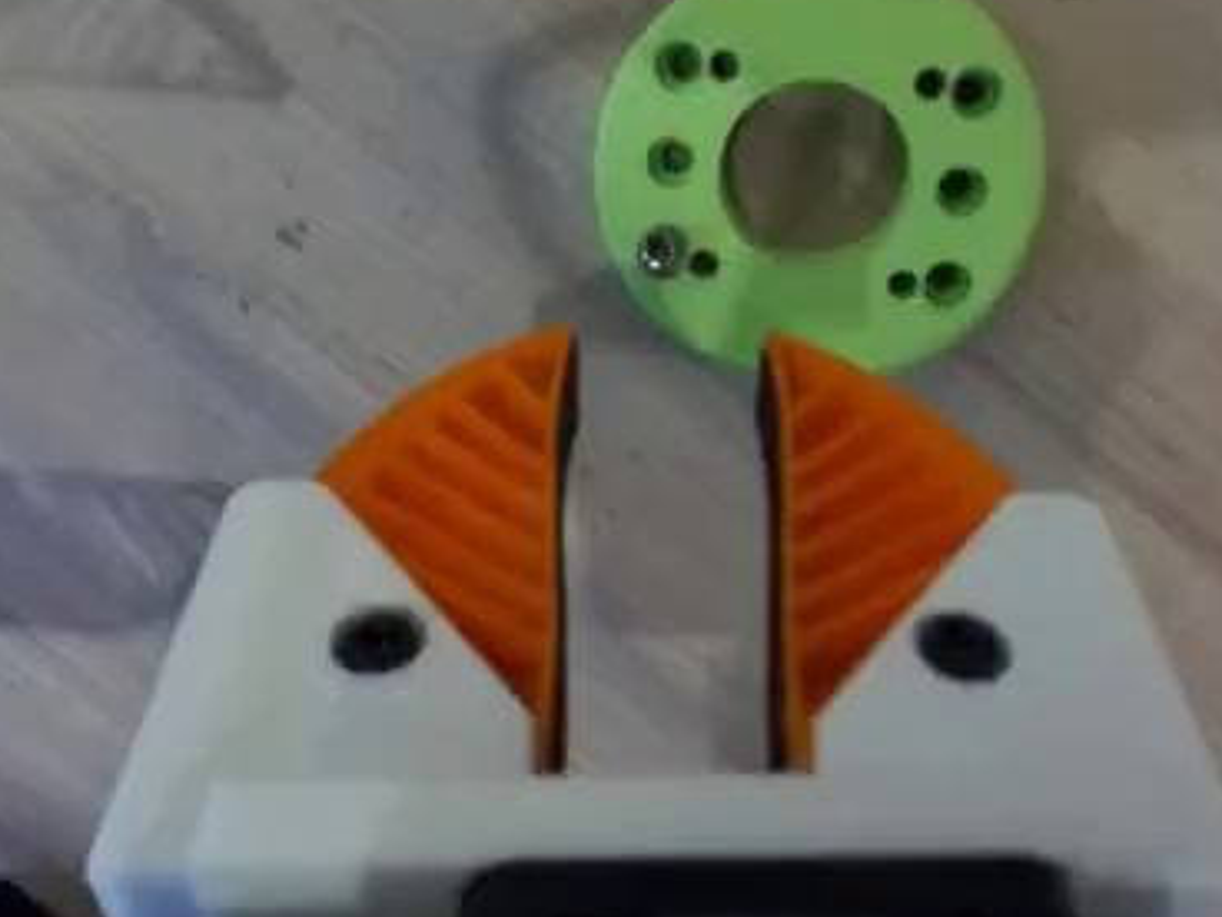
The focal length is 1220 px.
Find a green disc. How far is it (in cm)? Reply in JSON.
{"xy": [821, 157], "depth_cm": 25.5}
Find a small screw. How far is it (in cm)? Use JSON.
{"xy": [655, 254], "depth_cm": 25.4}
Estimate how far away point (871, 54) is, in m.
0.24
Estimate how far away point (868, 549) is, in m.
0.16
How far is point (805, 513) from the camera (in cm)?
16.4
